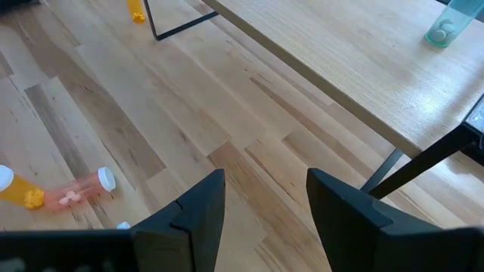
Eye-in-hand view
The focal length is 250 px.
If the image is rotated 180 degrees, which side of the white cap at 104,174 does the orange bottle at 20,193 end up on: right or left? right
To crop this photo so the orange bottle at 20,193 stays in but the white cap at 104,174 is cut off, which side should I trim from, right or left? right
